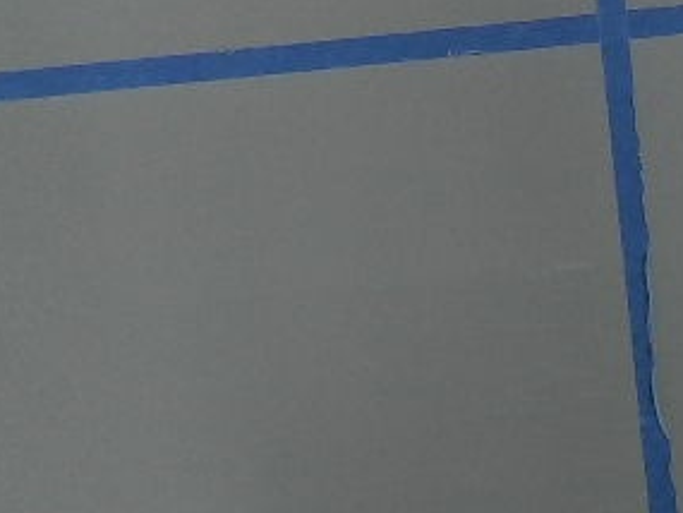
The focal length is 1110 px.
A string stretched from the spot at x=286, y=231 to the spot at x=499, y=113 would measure 8.4 centimeters.
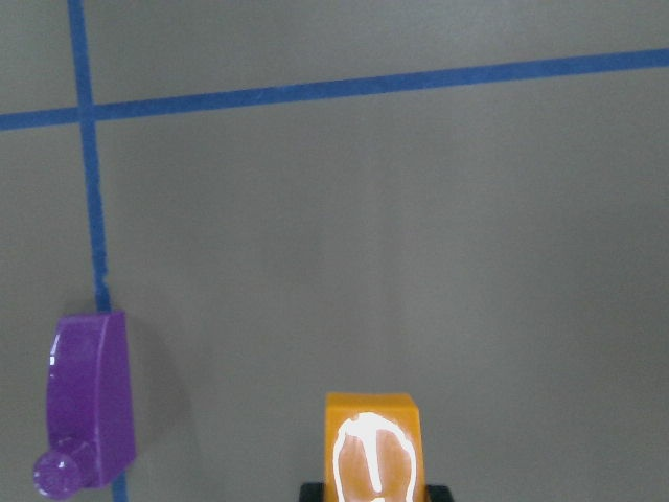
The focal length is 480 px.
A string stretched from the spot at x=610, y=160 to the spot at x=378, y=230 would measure 13.6 centimeters.
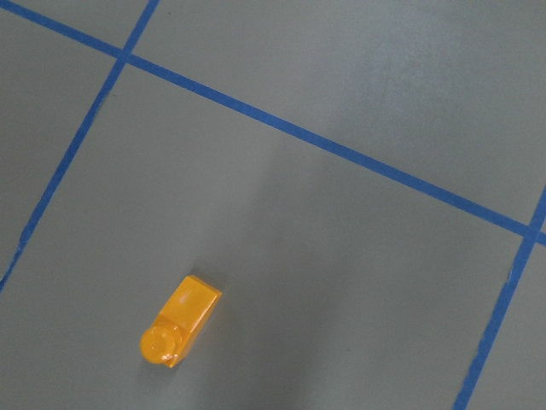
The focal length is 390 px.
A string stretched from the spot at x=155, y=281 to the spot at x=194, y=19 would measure 25.1 centimeters.
